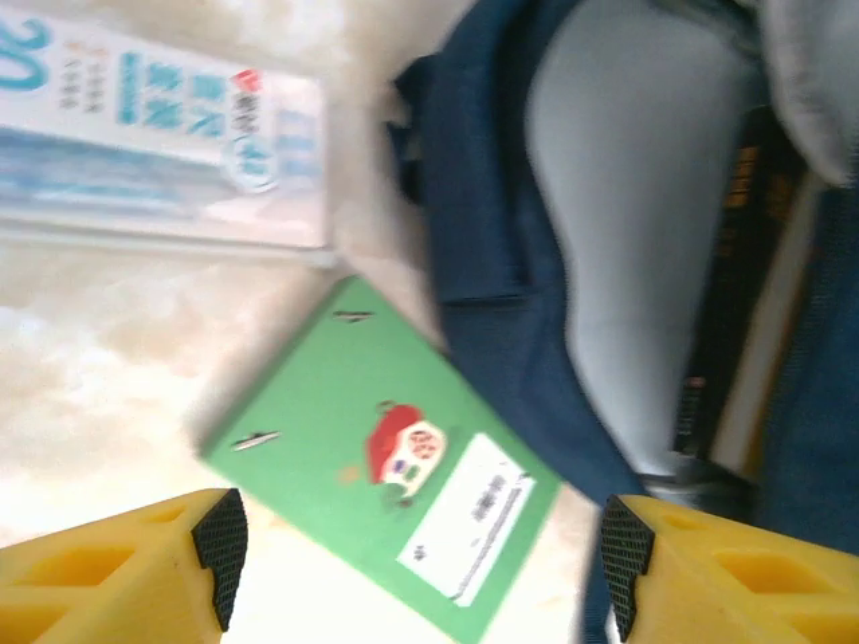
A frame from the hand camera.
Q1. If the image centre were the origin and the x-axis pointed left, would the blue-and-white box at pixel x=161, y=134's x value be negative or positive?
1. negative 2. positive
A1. 2

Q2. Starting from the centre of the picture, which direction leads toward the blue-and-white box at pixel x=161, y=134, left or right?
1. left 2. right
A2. 1

